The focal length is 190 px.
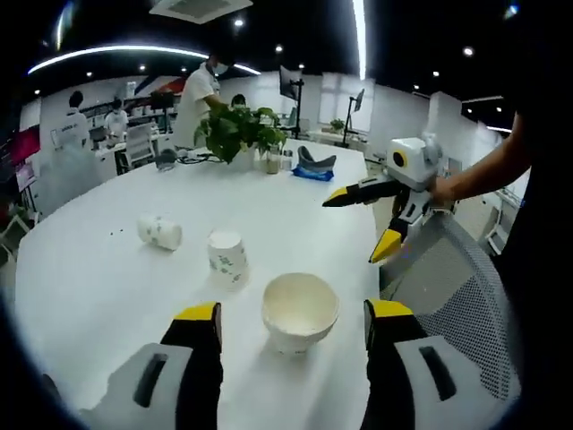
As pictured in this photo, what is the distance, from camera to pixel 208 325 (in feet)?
0.242

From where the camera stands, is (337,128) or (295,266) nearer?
(295,266)

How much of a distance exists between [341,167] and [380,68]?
480.0cm

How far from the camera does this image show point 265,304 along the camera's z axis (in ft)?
0.513

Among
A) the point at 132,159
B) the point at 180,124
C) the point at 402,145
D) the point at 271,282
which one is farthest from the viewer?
the point at 132,159

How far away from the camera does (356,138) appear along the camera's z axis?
3083mm

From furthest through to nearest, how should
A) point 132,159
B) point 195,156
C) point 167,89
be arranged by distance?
point 167,89 > point 132,159 > point 195,156

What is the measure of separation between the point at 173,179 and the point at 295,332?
0.779 metres

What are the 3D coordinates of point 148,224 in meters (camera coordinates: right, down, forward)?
(-0.286, 0.020, 0.301)

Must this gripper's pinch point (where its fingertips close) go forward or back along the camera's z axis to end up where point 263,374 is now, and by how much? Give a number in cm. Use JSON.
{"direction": "forward", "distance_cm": 4.2}

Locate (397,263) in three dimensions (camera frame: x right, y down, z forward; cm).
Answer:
(21.2, 9.8, 32.6)

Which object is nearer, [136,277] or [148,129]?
[136,277]

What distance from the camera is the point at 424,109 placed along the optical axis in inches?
152.55

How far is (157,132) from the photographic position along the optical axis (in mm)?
3065

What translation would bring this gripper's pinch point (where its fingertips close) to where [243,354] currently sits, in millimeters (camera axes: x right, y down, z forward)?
(-58, 128, 63)

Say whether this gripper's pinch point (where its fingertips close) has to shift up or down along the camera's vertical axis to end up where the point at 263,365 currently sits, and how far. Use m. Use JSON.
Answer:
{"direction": "down", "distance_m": 0.136}

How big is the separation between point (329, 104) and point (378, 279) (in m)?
5.828

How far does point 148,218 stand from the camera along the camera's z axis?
30.8cm

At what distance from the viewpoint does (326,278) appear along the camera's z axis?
1.062 ft

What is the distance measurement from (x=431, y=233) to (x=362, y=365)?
251 mm

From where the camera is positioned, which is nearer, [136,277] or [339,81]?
[136,277]

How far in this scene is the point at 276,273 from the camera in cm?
32.4

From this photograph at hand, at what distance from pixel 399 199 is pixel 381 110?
5708 millimetres

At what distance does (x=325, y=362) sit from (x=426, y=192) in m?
0.273

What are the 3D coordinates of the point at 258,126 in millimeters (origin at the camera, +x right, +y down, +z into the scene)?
(-131, -355, 701)

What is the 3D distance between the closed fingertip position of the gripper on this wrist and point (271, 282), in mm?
57

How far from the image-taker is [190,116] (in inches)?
46.87
